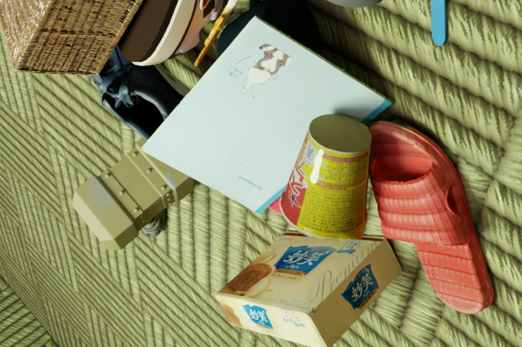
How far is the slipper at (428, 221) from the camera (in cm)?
73.8
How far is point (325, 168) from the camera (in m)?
0.692
